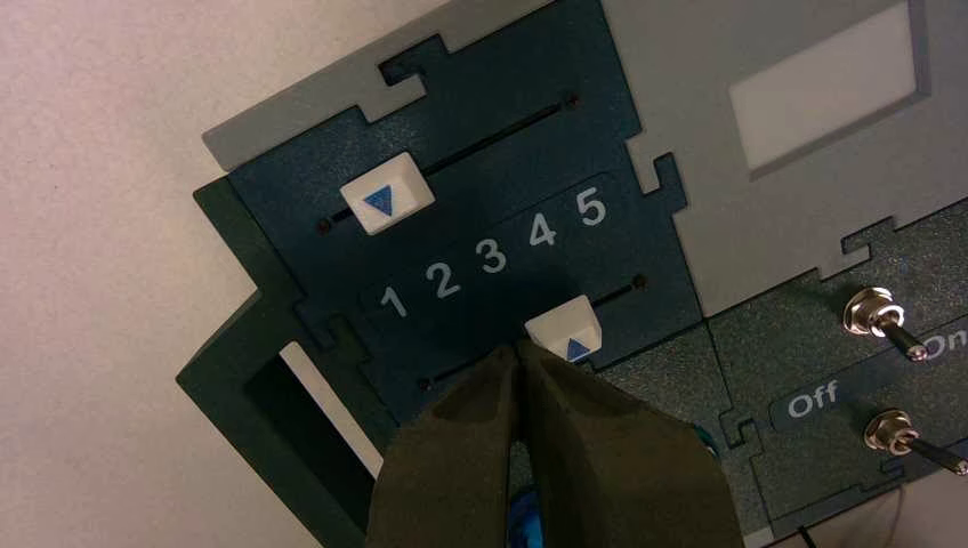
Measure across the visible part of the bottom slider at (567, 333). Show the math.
Physical size ≈ 1.6 cm
Endpoints: (554, 308), (580, 359)
Apparent size = √((580 − 554)² + (359 − 308)²) = 57 px
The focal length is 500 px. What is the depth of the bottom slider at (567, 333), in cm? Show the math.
Distance = focal length × physical size ÷ apparent size = 500 × 1.6 ÷ 57 = 14.0 cm
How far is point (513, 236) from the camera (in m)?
0.134
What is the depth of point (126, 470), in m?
0.251
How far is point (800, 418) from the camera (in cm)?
17.0
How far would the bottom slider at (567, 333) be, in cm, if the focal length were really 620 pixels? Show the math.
Distance = focal length × physical size ÷ apparent size = 620 × 1.6 ÷ 57 = 17.4 cm
